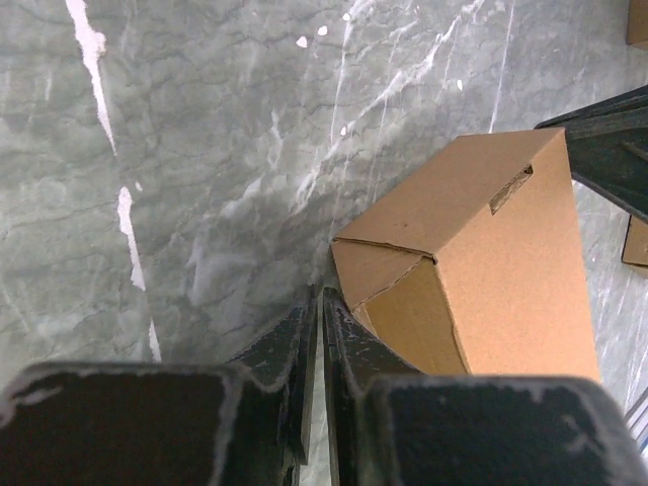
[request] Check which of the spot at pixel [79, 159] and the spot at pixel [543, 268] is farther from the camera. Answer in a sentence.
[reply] That's the spot at pixel [543, 268].
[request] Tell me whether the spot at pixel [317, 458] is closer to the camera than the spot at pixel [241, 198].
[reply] no
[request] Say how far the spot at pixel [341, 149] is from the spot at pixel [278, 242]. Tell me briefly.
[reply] ~4.5 cm
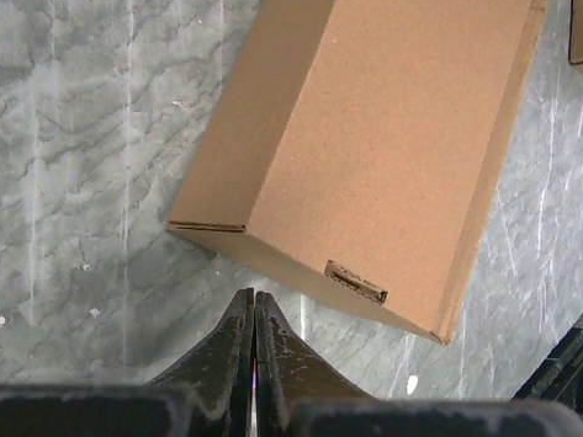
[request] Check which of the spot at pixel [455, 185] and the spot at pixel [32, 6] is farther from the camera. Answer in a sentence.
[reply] That's the spot at pixel [455, 185].
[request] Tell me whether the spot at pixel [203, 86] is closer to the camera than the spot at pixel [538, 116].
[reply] yes
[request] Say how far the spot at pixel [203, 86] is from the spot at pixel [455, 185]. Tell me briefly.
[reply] ~9.8 cm
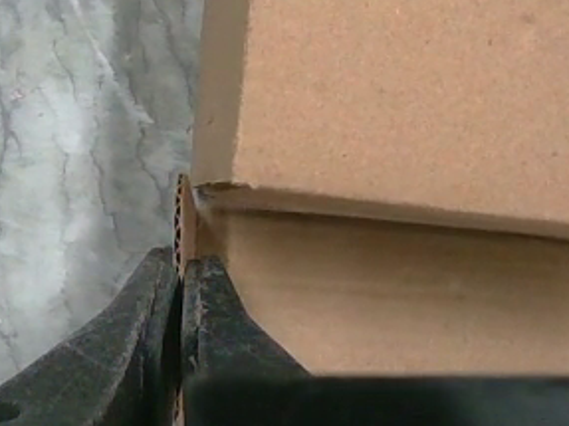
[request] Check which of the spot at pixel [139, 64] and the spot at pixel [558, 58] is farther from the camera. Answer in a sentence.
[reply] That's the spot at pixel [139, 64].
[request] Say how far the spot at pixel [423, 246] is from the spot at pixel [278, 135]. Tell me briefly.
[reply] ~6.4 cm
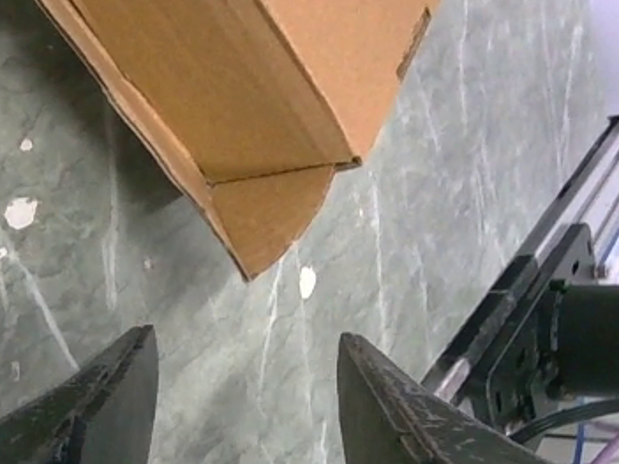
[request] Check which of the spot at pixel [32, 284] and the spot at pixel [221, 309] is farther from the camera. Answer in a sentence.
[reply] That's the spot at pixel [221, 309].
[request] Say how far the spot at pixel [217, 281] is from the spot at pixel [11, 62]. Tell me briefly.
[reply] ~8.1 cm
